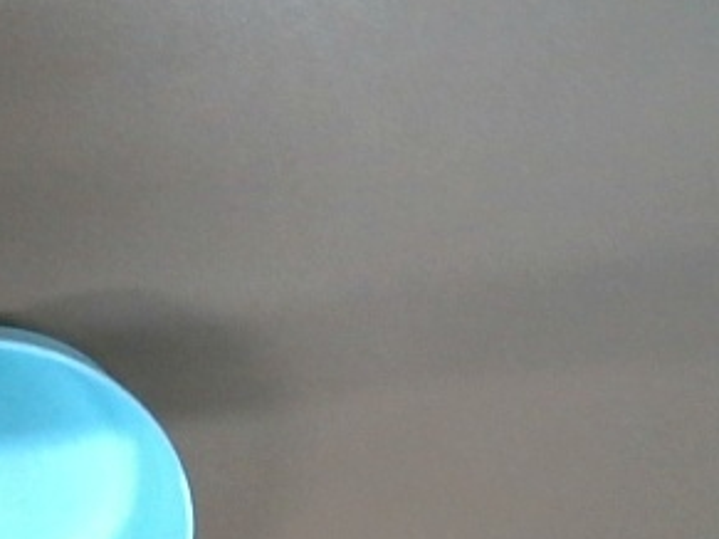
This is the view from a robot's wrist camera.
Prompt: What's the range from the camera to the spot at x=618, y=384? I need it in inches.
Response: About 13.6 inches from the camera.

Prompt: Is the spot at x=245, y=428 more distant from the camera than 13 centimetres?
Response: yes

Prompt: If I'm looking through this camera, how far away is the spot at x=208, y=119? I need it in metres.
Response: Somewhere near 0.285 metres.

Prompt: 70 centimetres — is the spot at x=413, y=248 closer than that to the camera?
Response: yes

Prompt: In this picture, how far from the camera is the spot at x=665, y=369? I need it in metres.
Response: Its depth is about 0.349 metres.

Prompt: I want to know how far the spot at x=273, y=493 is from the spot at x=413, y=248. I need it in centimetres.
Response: Somewhere around 9.5 centimetres.

